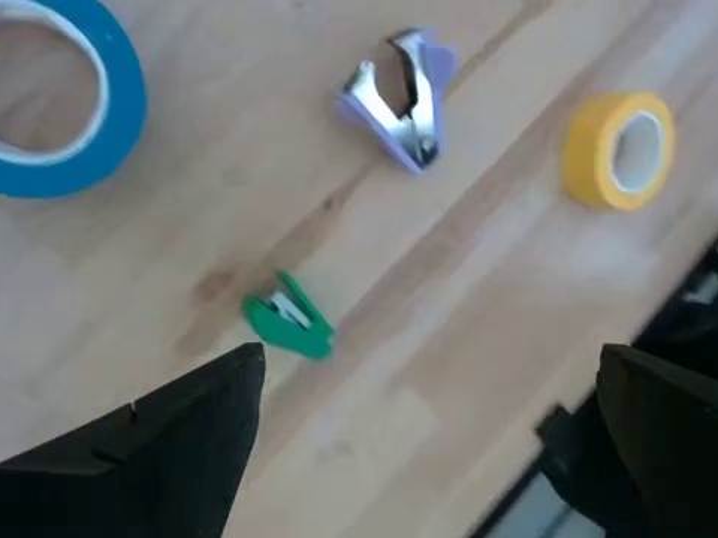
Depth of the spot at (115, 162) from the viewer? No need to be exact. That's 16 centimetres.
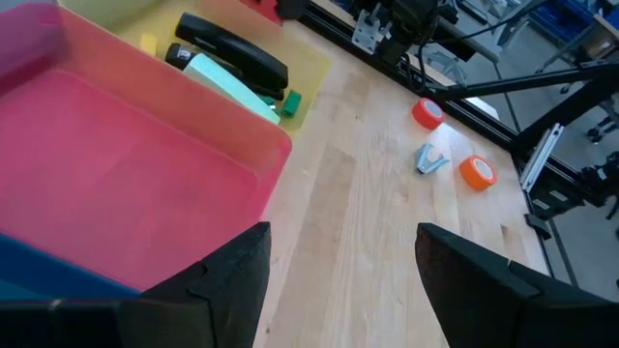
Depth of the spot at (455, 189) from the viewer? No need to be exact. That's 52 centimetres.
